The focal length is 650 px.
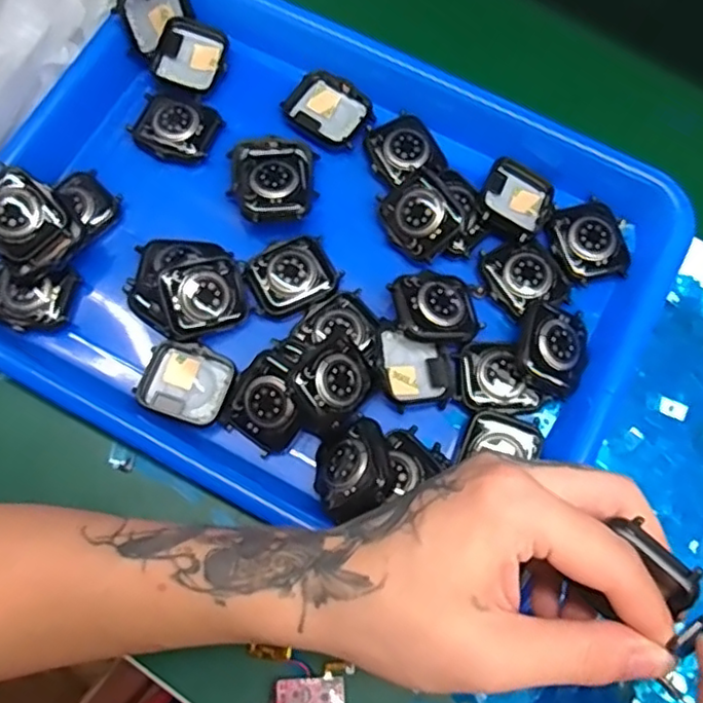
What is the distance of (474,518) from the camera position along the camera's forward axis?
202 mm

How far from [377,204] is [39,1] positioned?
0.197 meters

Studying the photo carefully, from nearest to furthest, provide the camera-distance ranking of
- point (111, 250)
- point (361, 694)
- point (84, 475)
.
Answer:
point (361, 694) → point (84, 475) → point (111, 250)

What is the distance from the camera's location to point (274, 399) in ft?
1.006

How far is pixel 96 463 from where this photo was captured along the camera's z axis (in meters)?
0.322

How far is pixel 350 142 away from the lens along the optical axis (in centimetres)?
36.5

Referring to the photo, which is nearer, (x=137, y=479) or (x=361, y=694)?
(x=361, y=694)

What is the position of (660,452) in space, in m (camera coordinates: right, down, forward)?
(0.155, 0.051, 0.326)

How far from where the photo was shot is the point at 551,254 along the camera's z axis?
1.132 feet

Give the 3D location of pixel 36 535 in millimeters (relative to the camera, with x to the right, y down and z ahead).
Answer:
(-120, 71, 245)

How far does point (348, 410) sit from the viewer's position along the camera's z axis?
31.1 cm

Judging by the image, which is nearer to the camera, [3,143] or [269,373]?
[269,373]

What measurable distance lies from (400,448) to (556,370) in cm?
8.7

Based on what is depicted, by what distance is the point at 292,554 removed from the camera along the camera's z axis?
0.227 m

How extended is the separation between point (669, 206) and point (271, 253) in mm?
207

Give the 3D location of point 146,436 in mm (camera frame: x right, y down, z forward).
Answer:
(-102, 42, 323)

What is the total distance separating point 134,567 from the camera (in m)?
0.233

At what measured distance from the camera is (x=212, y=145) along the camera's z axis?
1.192 feet

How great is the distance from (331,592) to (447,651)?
0.042 meters

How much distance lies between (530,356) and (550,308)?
0.028 metres

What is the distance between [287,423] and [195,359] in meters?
0.061

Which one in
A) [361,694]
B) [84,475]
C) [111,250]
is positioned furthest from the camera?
[111,250]

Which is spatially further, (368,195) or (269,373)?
(368,195)
